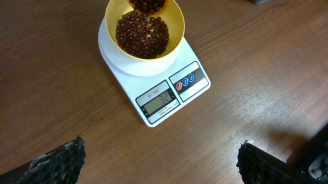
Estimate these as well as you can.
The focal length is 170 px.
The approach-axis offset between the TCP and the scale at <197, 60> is 0.253 metres.
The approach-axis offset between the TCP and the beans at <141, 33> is 0.225 metres.
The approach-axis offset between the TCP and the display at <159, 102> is 0.197 metres.
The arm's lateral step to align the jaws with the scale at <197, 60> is 0.066 metres to the right.
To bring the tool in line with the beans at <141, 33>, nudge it left.
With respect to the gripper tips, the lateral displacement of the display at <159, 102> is 0.009 metres to the left.
